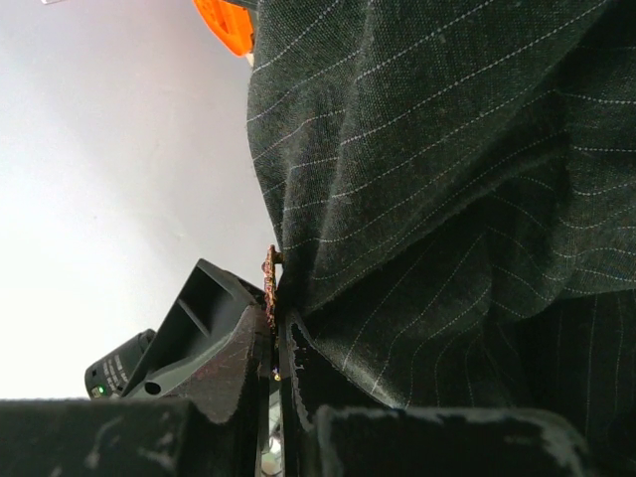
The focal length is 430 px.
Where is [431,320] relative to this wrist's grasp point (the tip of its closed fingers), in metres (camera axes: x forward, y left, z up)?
(0.005, -0.054, -0.007)

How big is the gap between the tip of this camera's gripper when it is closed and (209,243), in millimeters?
628

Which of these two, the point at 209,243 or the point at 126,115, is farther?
the point at 209,243

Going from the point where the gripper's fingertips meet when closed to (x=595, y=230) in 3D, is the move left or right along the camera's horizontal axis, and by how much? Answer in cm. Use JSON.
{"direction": "right", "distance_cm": 10.5}

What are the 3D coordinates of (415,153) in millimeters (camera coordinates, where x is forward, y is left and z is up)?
(118, -26, 23)

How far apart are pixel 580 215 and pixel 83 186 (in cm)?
68.0

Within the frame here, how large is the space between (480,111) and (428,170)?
0.76 inches

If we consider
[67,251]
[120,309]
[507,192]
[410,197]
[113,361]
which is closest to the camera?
[410,197]

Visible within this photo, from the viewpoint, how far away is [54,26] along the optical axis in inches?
22.63

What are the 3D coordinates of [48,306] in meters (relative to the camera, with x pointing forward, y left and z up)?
(0.677, 0.447, -0.113)

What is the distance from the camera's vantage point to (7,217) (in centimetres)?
61.9

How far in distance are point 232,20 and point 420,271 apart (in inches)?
18.51

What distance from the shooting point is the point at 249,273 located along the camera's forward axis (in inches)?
31.15

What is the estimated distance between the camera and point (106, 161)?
0.650m

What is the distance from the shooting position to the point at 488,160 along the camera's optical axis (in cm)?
13.8

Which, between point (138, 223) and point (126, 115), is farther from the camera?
point (138, 223)

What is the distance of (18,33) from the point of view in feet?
1.842

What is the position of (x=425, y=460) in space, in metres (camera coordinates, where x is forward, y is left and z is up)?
(0.031, -0.008, -0.016)

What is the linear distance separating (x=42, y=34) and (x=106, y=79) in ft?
0.323

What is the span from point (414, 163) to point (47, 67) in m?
0.663

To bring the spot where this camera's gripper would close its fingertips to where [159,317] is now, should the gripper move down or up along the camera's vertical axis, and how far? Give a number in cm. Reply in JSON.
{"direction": "down", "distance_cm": 12.0}

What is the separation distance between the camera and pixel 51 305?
0.678 m

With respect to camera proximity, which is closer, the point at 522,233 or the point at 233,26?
the point at 522,233

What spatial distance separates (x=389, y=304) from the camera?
153 millimetres

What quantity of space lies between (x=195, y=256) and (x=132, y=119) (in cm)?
24.9

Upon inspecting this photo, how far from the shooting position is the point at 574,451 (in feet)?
0.105

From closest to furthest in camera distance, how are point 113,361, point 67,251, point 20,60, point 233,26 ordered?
point 113,361
point 233,26
point 20,60
point 67,251
